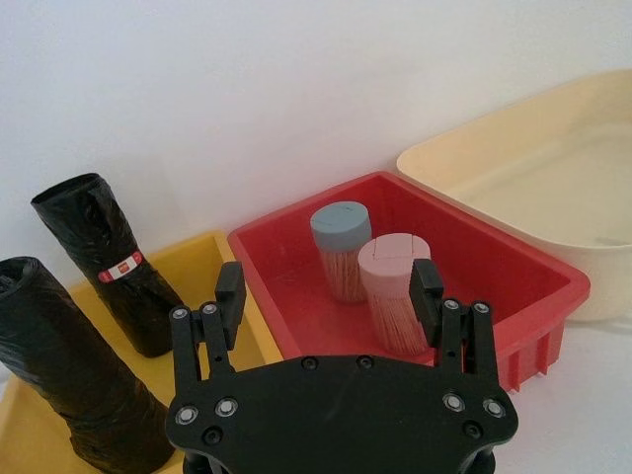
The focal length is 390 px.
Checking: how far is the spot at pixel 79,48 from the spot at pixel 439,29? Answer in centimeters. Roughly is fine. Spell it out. Thirty-four centimetres.
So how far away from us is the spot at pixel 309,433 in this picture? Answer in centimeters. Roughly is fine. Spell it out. Ten centimetres.
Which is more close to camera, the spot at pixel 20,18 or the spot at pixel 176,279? The spot at pixel 20,18.
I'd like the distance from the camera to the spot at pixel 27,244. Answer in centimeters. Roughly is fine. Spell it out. Thirty-four centimetres.
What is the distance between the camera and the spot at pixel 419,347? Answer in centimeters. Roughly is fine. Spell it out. Thirty centimetres.
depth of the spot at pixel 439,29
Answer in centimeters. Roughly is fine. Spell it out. Forty-one centimetres.
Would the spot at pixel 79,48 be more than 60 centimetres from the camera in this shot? No.
